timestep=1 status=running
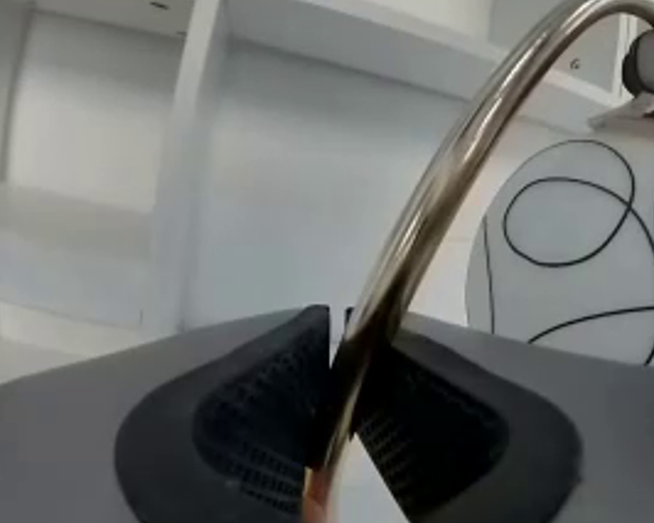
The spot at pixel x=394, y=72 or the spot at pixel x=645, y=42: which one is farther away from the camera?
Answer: the spot at pixel x=394, y=72
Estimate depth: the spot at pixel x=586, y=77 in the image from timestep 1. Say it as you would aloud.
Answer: thirty-two centimetres
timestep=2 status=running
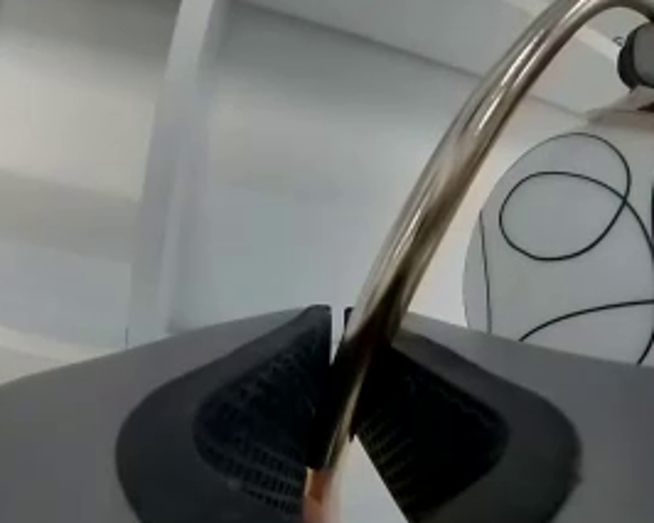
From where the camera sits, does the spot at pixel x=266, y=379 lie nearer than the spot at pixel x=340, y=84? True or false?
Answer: true
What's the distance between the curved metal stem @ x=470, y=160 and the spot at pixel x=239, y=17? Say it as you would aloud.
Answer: thirty-seven centimetres
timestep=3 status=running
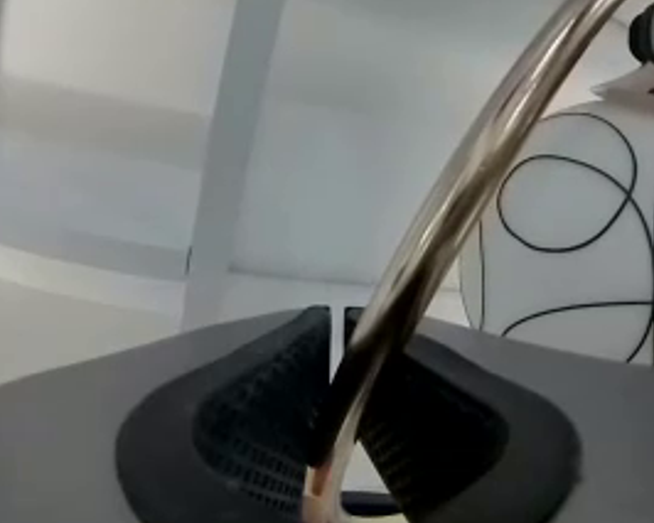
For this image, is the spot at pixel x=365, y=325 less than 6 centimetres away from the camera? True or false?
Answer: false
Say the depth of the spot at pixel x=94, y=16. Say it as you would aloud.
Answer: twenty-five centimetres
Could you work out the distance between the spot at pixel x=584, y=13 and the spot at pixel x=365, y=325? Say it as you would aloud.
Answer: eight centimetres
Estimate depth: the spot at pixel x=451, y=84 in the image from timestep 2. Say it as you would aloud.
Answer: forty-four centimetres
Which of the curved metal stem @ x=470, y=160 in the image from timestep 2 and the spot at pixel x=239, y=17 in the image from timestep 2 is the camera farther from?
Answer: the spot at pixel x=239, y=17 in the image from timestep 2
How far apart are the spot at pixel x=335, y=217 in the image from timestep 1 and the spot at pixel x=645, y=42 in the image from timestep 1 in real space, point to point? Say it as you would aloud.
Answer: forty-five centimetres
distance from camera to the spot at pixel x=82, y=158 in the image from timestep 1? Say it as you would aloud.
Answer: forty-one centimetres
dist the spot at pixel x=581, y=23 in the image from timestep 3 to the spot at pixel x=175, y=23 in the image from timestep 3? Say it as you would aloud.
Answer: thirty-three centimetres
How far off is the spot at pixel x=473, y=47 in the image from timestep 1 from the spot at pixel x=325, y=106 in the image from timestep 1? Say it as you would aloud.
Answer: twenty-six centimetres
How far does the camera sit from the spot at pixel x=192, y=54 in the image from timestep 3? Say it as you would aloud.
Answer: twenty-nine centimetres
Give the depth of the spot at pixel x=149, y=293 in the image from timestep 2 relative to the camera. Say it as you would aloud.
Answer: twenty centimetres
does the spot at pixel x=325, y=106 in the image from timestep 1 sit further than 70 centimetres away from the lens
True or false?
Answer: false
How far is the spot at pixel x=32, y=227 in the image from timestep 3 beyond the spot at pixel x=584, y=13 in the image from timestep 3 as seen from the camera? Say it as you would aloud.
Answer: seven centimetres
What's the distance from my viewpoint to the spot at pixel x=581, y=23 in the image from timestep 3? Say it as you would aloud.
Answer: five centimetres
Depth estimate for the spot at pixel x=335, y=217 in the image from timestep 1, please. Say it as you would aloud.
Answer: fifty-four centimetres
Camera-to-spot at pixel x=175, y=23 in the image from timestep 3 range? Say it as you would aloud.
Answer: twenty-seven centimetres
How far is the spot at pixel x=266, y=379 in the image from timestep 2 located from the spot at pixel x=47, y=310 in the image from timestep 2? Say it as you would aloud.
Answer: forty-eight centimetres
